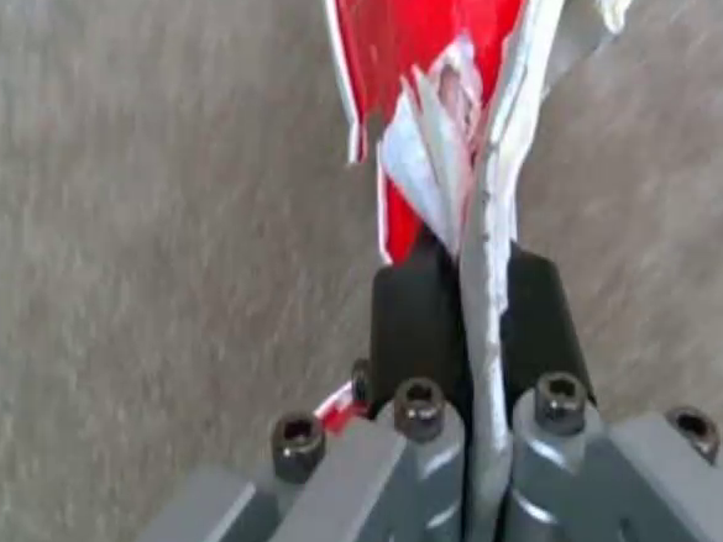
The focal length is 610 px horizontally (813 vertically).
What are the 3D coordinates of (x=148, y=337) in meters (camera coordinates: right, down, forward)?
(-0.064, 0.015, 0.186)

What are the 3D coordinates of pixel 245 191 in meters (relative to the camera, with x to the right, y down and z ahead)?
(-0.037, -0.019, 0.195)

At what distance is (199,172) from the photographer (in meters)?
0.195

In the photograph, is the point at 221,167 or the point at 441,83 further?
the point at 221,167

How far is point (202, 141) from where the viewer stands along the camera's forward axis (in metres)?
0.197

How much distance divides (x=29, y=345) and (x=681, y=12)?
0.237m

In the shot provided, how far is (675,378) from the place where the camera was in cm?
19.3

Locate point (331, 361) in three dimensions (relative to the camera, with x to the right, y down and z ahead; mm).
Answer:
(-9, 21, 187)

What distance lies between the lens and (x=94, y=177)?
19.3 centimetres

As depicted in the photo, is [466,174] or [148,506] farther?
[148,506]

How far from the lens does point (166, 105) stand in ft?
0.650

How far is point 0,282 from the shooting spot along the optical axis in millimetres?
186

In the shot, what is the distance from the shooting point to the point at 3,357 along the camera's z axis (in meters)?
0.182

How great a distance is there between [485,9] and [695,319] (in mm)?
129

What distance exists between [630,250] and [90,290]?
17.4 cm

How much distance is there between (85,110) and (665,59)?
0.200 m

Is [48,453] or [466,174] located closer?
[466,174]

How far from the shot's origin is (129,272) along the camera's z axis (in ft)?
0.618

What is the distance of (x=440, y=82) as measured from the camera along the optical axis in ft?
0.383

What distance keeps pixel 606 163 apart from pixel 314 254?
10.3 cm

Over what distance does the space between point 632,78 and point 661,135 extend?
1.9cm
